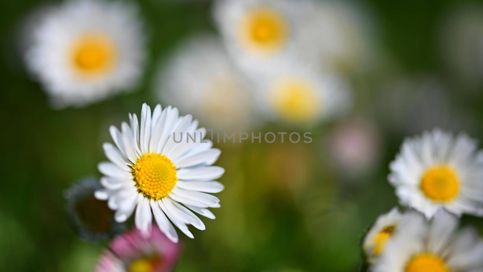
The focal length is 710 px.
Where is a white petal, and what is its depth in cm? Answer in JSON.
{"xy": [145, 128], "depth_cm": 10.5}
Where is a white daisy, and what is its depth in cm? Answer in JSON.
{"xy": [161, 172], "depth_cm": 10.8}
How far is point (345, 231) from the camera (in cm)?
14.7
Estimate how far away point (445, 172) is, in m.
0.119
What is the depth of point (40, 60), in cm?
16.1
